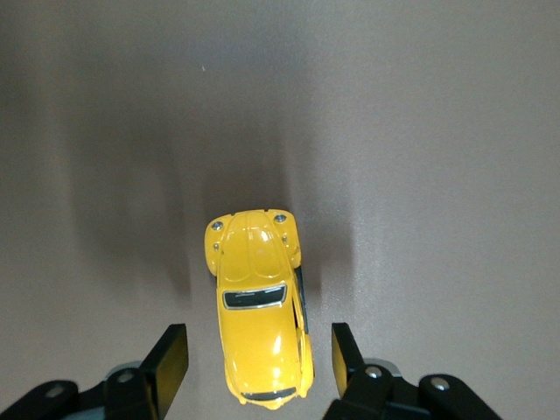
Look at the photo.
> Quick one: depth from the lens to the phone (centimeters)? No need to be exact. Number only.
Phone not visible.
